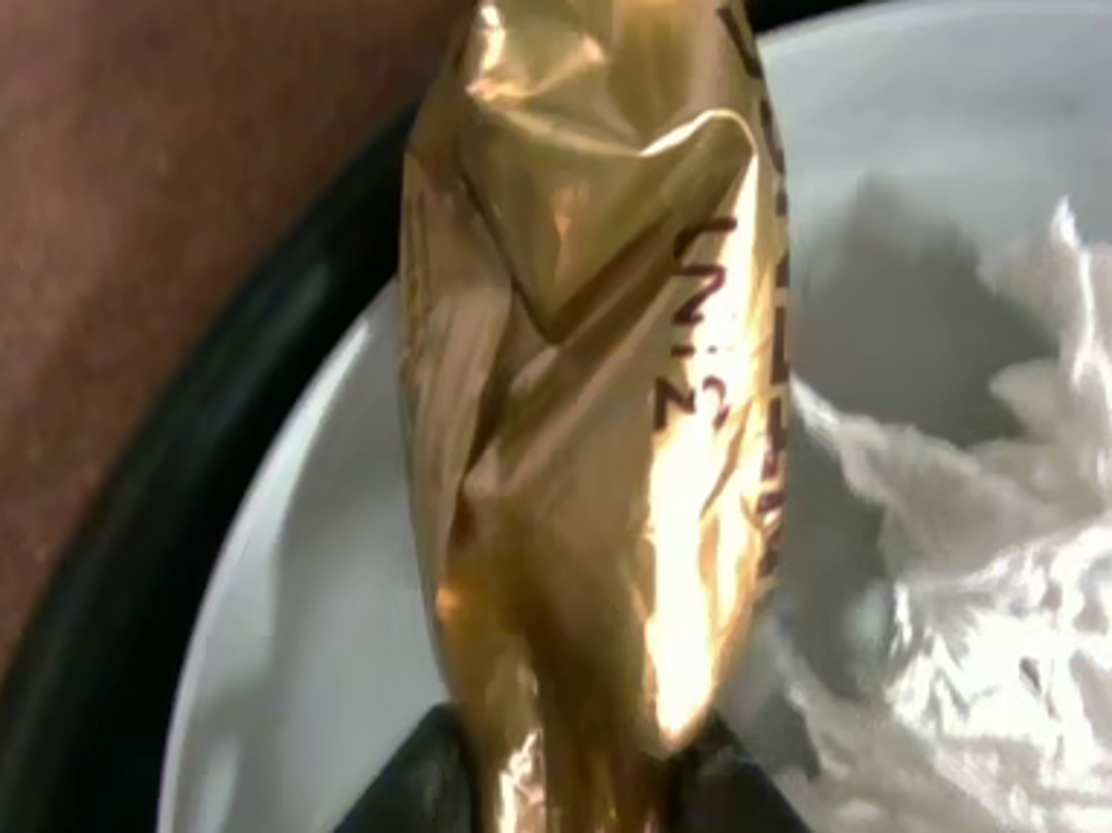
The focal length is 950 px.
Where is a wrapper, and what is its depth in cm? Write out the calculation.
Pixel: (593, 163)
Opposite edges: (407, 416), (784, 410)
Size in the image = √((784 − 407)² + (416 − 410)²) = 377 px
Physical size ≈ 3.4 cm
Depth = focal length × physical size / size in the image = 950 × 3.4 / 377 = 8.6 cm
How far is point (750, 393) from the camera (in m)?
0.083
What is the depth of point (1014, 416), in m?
0.118
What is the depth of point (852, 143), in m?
0.114
